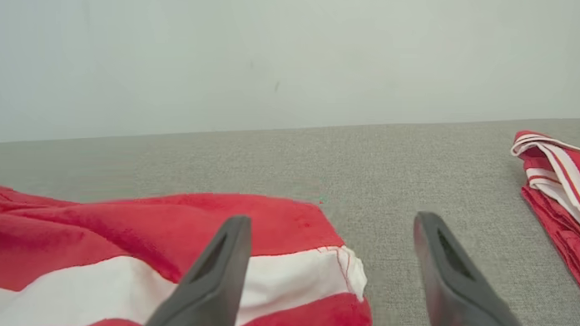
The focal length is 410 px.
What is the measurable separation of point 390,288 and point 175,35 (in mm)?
549

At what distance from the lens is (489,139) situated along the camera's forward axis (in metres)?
0.400

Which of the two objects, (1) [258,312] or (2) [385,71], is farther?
(2) [385,71]

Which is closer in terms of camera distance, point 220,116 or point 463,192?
point 463,192

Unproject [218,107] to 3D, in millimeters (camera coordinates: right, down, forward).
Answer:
(-113, -88, 694)

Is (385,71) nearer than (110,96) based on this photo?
Yes

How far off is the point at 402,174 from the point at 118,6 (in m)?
0.518

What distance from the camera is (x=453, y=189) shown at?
314 mm

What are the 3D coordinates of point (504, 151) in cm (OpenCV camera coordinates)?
(20.5, -1.3, 36.7)

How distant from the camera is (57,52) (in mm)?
704

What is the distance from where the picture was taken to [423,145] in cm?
39.6

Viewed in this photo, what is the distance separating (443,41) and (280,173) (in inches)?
14.27

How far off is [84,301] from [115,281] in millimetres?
15

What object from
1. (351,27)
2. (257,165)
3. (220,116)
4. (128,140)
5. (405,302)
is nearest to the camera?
(405,302)

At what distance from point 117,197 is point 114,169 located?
0.067m

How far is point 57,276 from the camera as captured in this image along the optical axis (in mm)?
210

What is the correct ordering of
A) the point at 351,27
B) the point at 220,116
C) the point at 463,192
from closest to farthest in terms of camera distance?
the point at 463,192
the point at 351,27
the point at 220,116

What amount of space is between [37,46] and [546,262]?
0.767 m

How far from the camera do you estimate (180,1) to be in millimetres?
634

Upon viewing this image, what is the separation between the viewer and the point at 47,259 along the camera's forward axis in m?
0.224

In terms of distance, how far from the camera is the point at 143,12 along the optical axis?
65.1 centimetres

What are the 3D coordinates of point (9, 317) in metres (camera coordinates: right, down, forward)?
(-0.129, 0.072, 0.195)

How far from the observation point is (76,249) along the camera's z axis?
223mm
